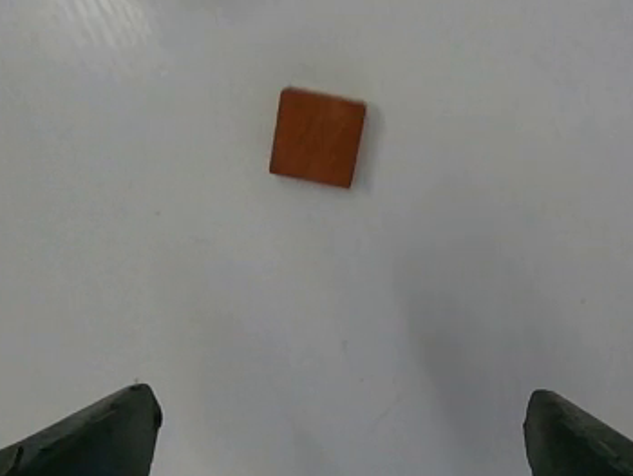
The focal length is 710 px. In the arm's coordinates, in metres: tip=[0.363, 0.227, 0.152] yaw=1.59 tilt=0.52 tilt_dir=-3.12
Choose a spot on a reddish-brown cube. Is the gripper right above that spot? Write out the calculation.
Reddish-brown cube: pixel (317, 138)
Spot straight below the gripper: (354, 239)
Offset right in the picture ≈ -0.012 m
Offset up in the picture ≈ 0.040 m
Picture right, in the arm's axes = (cos(yaw), sin(yaw)) = (cos(1.59), sin(1.59)) = (-0.019, 1.000)
Picture up, in the arm's axes = (-sin(yaw), cos(yaw)) = (-1.000, -0.019)
Move = offset right × picture right + offset up × picture up = -0.012 × (-0.019, 1.000) + 0.040 × (-1.000, -0.019) = (-0.040, -0.013) m
New position = tip + move = (0.363, 0.227) + (-0.040, -0.013) = (0.323, 0.214) m
Length of the move = √((-0.040)² + (-0.013)²) = 0.042 m
Lined up (within 0.02 m)? 0.042 ≥ 0.02, so no
